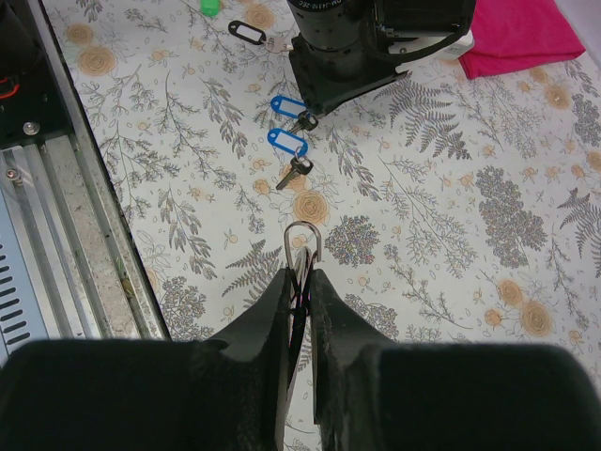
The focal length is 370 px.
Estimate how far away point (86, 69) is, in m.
0.40
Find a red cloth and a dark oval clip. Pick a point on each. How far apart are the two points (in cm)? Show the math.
Red cloth: pixel (520, 35), depth ~ 51.9 cm
Dark oval clip: pixel (238, 28), depth ~ 45.1 cm
Difference across the image ~ 39.1 cm
Depth difference = 51.9 - 45.1 = 6.8 cm
Distance = sqrt(difference across the image**2 + depth difference**2) = sqrt(39.1**2 + 6.8**2) = 39.7 cm
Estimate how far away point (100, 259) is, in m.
0.35
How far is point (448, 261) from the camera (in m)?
0.42
